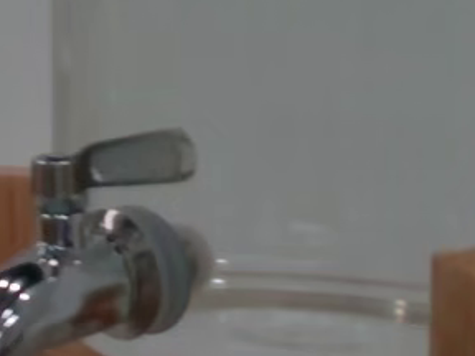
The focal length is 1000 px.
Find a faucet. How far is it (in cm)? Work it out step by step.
Pixel: (116, 272)
Endpoints: (31, 176), (99, 332)
Size in the image = √((99 - 31)² + (332 - 176)²) = 170 px
Physical size ≈ 4.1 cm
Distance = focal length · physical size / size in the image = 1000 · 4.1 / 170 = 24.1 cm
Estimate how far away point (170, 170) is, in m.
0.20
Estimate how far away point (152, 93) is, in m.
0.25
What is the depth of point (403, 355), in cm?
24.4
